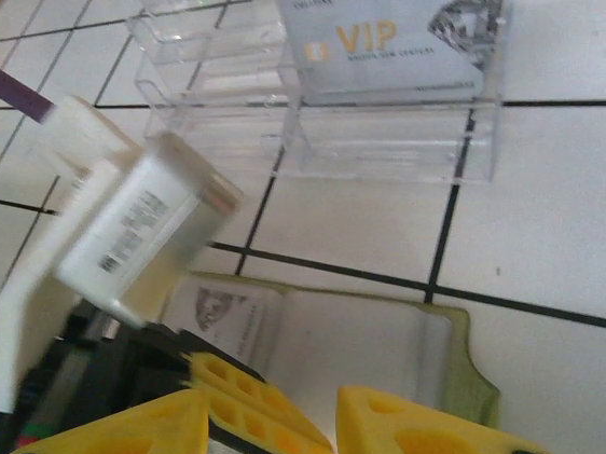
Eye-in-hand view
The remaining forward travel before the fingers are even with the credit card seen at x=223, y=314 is 0.117 m.
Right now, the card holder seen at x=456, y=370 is 0.107 m from the gripper tips.
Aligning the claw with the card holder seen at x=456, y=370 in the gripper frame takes 0.075 m right and 0.043 m down.
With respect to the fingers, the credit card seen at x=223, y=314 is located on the left.
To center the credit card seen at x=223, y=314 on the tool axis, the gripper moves 0.022 m left and 0.055 m down.
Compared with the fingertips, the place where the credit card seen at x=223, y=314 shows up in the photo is higher.
